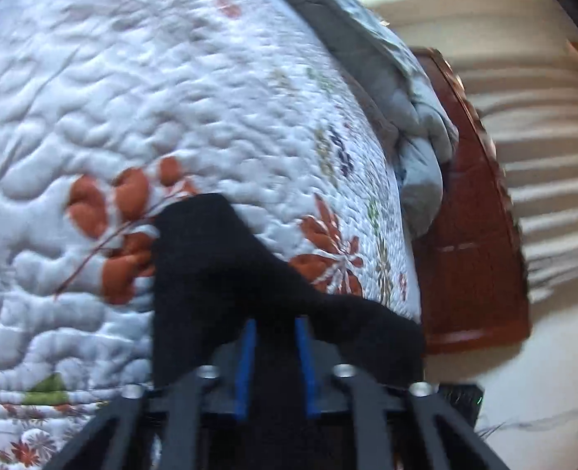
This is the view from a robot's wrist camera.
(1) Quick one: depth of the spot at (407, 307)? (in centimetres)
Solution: Roughly 60.5 centimeters
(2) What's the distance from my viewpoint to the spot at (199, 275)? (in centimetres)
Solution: Roughly 10.2 centimeters
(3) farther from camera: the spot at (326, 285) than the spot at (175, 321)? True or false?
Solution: True
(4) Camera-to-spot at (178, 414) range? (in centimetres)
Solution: Roughly 5.3 centimeters
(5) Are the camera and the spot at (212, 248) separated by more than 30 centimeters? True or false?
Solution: False
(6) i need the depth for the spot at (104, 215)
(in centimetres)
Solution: Roughly 9.0 centimeters
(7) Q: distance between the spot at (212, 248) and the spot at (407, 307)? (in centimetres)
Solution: Roughly 63.3 centimeters
